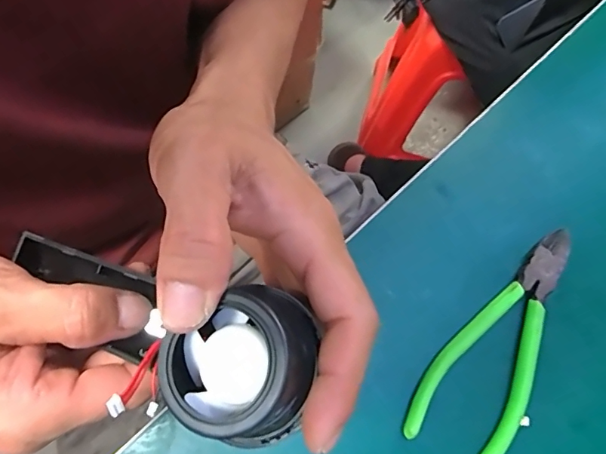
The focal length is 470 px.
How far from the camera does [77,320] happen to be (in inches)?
6.98

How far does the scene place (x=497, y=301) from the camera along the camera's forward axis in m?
0.280

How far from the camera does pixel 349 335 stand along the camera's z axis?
0.160m

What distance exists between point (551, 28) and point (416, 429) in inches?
19.12

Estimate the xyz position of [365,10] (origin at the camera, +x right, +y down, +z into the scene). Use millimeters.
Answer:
(151, -526, 1180)

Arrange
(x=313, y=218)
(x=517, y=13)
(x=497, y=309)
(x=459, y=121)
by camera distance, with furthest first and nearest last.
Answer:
(x=459, y=121)
(x=517, y=13)
(x=497, y=309)
(x=313, y=218)

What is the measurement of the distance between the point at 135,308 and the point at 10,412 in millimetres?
58

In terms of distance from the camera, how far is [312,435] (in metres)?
0.156

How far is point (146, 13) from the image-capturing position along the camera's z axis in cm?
23.7

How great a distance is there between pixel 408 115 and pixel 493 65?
22.7cm

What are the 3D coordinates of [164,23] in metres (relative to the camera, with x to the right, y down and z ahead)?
(-0.073, -0.107, 0.249)

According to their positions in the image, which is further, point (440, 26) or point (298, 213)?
point (440, 26)

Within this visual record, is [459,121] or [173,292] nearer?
[173,292]

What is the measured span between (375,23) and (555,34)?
0.709 meters

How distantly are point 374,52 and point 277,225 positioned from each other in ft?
3.757

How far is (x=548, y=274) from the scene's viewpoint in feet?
0.934

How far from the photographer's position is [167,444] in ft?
0.827

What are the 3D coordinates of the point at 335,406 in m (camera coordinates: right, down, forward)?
(0.011, 0.060, 0.153)

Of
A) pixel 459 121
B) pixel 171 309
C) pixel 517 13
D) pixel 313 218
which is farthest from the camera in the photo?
pixel 459 121

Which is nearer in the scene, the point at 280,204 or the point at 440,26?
the point at 280,204

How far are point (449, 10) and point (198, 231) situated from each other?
0.597 meters

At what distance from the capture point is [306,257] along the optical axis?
171mm

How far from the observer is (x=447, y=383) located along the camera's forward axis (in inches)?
10.55
